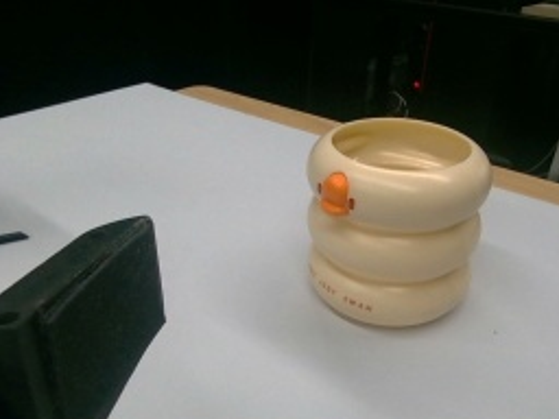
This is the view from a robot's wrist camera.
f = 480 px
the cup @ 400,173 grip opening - 0.09 m
